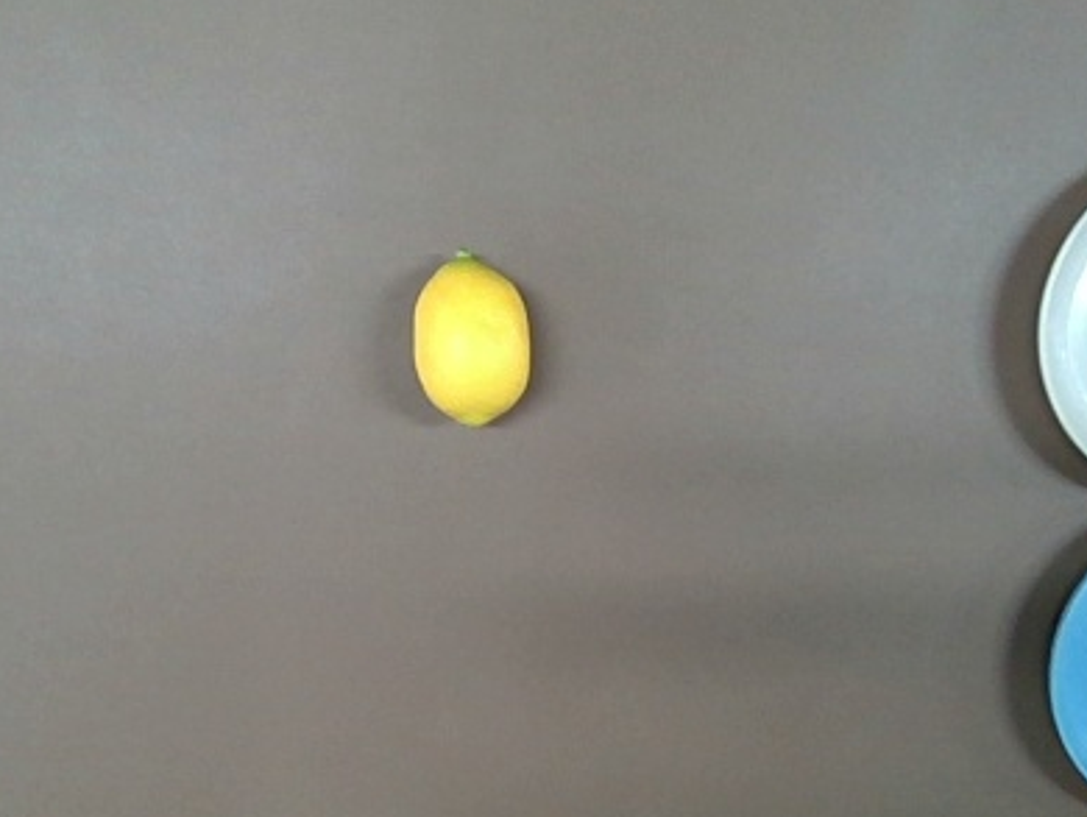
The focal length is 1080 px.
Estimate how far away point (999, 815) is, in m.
0.66
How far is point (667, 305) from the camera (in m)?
0.61
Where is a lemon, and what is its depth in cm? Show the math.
Position in the image: (475, 347)
Edges: (471, 255), (471, 425)
Size in the image = 425 - 255 = 170 px
Physical size: about 9.1 cm
Depth = focal length * physical size / size in the image = 1080 * 9.1 / 170 = 57.8 cm
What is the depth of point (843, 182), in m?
0.60
